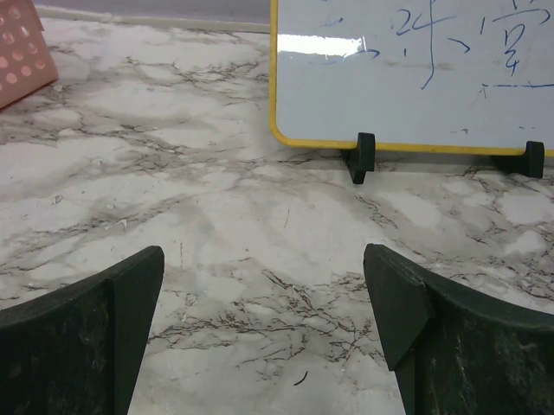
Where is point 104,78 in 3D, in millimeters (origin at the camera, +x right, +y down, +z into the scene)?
(-185, -139, 357)

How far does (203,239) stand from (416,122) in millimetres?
200

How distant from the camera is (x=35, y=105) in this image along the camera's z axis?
12.71 inches

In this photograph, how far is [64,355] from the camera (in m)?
0.078

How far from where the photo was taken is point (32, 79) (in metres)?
0.324

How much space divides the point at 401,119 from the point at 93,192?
25.6cm

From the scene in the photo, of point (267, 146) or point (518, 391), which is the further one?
point (267, 146)

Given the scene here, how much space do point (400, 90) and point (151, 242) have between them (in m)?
0.235

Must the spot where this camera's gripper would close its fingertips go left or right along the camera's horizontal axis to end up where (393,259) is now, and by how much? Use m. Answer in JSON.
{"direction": "right", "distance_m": 0.047}

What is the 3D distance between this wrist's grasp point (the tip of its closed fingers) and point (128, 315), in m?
0.059

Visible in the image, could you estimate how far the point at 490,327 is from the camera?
6.3cm

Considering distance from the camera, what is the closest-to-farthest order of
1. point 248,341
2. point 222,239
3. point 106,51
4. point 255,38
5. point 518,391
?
point 518,391 < point 248,341 < point 222,239 < point 106,51 < point 255,38

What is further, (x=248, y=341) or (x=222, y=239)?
(x=222, y=239)

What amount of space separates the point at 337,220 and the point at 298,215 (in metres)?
0.031

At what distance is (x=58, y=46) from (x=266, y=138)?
0.921 ft

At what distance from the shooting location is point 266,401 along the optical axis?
18.8 centimetres

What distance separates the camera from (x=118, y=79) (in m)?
0.358

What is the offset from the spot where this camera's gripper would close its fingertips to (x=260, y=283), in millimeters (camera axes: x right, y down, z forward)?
(-6, 32, 81)

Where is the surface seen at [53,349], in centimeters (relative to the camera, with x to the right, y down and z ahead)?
(-5.0, 3.1, 7.4)

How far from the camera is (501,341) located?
0.197ft

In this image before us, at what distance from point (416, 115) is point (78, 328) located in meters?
0.285

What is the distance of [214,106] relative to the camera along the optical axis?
0.341m

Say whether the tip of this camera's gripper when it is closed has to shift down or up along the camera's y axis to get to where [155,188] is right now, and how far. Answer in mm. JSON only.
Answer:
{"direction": "up", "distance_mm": 34}

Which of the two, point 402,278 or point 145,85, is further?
point 145,85

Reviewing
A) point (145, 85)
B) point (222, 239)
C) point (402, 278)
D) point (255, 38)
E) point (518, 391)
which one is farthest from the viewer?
point (255, 38)

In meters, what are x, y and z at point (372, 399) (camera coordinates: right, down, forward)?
(0.054, 0.108, 0.193)

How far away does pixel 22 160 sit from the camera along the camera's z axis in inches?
11.03
